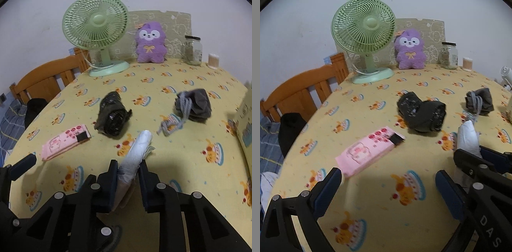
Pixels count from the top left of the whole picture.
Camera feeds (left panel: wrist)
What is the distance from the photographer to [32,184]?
0.125 meters

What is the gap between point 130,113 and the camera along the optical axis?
20.1cm

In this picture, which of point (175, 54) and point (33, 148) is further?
point (175, 54)

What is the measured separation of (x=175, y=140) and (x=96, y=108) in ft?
0.543

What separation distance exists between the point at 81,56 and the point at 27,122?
20.30 inches

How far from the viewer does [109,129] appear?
5.90 inches

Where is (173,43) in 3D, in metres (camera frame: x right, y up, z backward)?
(0.237, 0.423, -0.466)

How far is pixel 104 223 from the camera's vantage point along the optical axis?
3.45 inches

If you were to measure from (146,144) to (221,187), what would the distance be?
106 millimetres

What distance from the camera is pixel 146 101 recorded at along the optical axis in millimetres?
234

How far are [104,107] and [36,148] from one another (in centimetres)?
15.7

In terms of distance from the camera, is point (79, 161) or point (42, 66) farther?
point (42, 66)

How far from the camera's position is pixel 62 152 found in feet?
0.542

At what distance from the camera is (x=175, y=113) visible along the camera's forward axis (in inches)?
7.66

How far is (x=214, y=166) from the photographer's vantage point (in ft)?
0.366

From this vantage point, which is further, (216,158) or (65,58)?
(65,58)

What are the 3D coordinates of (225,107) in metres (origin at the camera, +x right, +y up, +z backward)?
(0.213, 0.045, -0.189)
